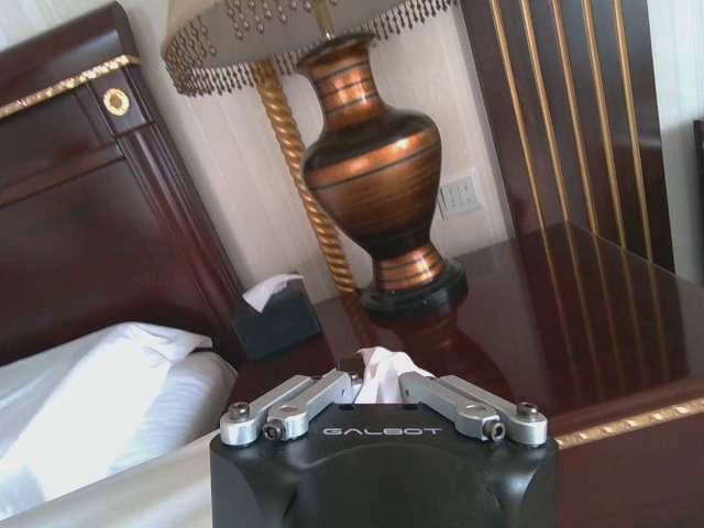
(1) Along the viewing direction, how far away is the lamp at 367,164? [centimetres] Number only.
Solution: 60.9
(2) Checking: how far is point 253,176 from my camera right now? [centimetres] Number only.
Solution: 92.2
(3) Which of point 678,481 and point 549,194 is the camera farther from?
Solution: point 549,194
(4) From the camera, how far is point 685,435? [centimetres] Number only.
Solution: 44.2
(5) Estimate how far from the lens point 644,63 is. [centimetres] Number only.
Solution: 77.7
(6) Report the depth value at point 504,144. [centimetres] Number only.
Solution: 85.8
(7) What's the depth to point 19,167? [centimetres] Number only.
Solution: 79.2
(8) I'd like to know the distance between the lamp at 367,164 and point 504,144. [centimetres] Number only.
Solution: 39.1
